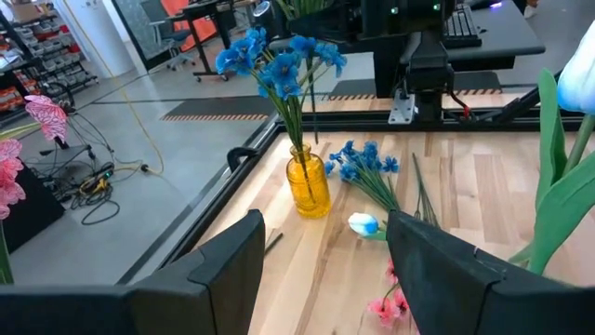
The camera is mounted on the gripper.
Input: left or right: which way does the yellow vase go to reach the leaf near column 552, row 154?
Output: Right
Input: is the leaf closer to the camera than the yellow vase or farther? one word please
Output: Closer
